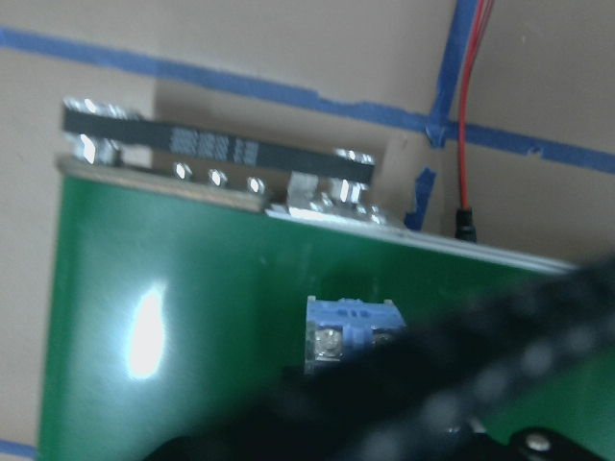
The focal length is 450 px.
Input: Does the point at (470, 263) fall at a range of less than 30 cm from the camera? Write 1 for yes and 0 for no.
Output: 1
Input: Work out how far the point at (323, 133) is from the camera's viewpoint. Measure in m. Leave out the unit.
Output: 0.229
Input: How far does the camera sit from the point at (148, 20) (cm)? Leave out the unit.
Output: 21.9
